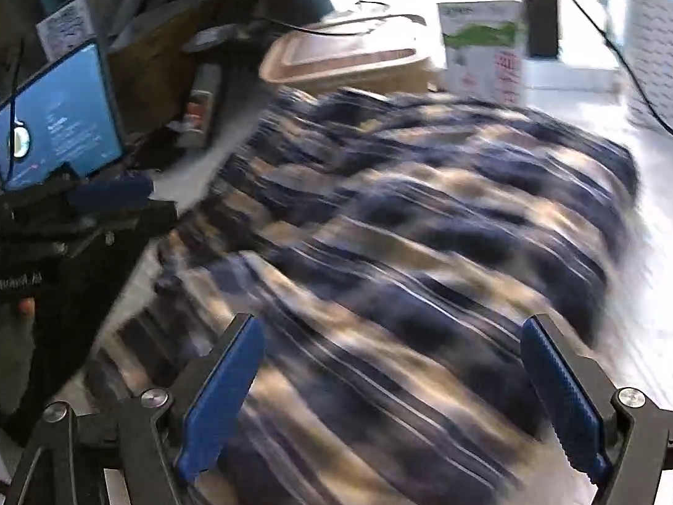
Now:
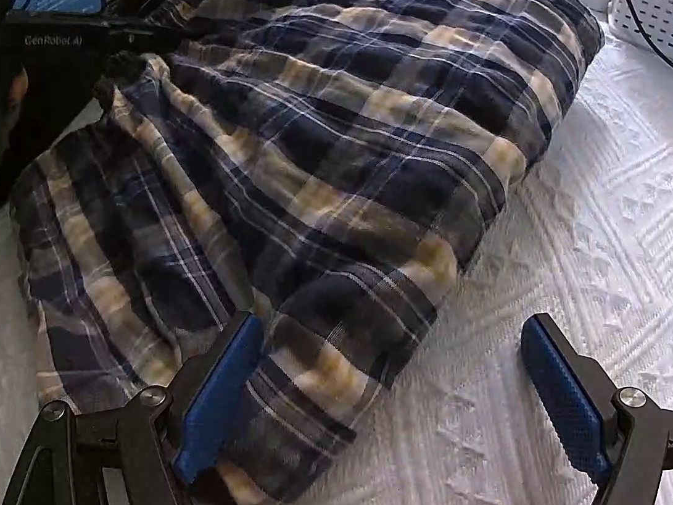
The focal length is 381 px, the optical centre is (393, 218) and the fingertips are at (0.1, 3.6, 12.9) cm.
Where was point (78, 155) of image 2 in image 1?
[140, 336]
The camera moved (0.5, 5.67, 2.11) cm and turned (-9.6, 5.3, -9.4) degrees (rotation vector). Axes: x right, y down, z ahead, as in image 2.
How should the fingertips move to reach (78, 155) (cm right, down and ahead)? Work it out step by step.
Match in image 1: (140, 336)
Lens distortion: too large to triangulate
Estimated depth ≈ 15.9 cm
Right of the camera ≈ -18.0 cm
Down from the camera ≈ -3.6 cm
From the fingertips = (right, down, depth) − fingertips = (-18.0, -3.6, 15.9) − (0.1, 3.6, 12.9) = (-18.1, -7.2, 3.0) cm
Would the fingertips close on that exact spot? no
